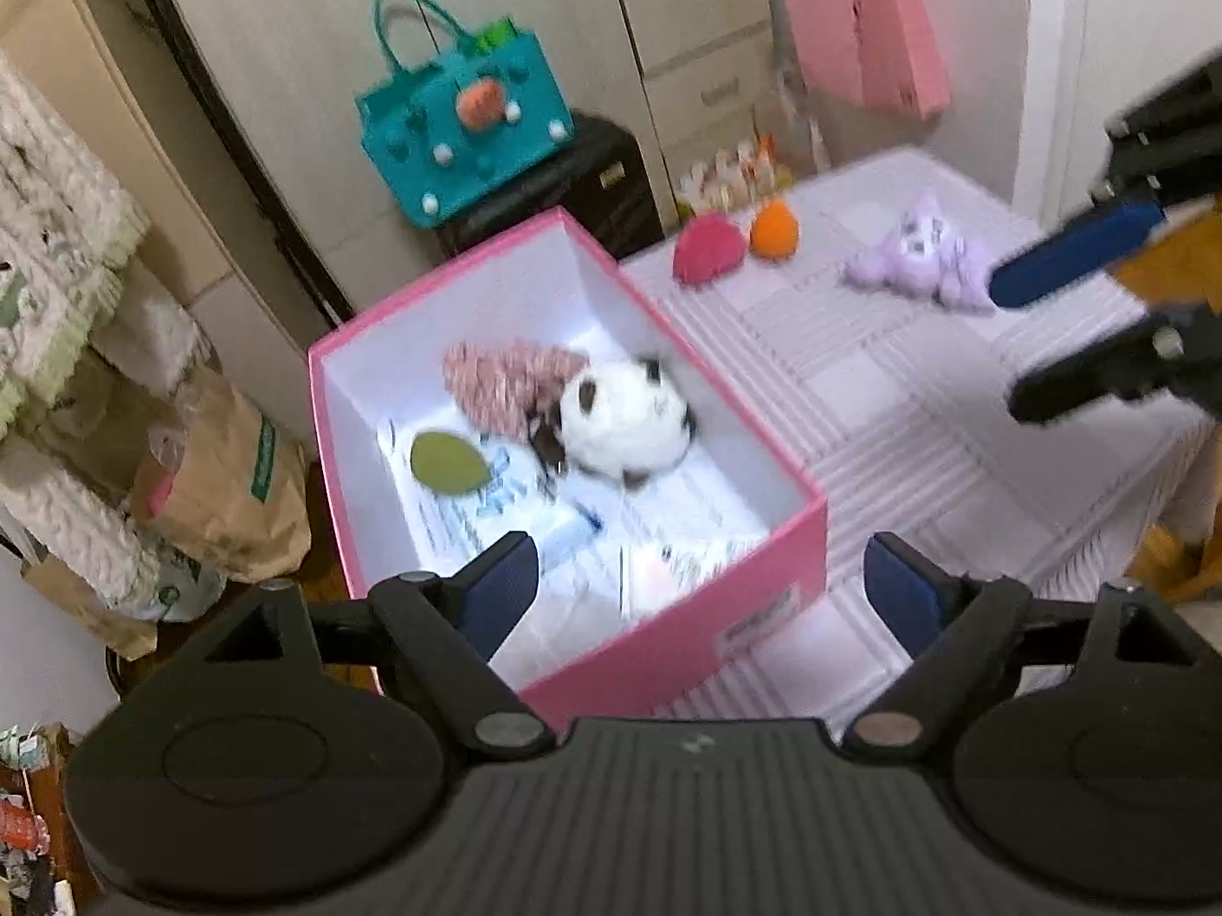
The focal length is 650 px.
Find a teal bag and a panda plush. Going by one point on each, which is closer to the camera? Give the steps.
Teal bag: pixel (438, 164), depth ≈ 83.2 cm
Panda plush: pixel (622, 422), depth ≈ 34.9 cm
Comparison: 34.9 < 83.2
Closer: panda plush
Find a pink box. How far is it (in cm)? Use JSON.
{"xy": [539, 280], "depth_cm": 43.6}
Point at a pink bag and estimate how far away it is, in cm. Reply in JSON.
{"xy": [862, 30], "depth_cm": 92.9}
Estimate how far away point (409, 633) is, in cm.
7.9
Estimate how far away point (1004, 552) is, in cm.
31.8
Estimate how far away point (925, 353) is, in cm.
41.7
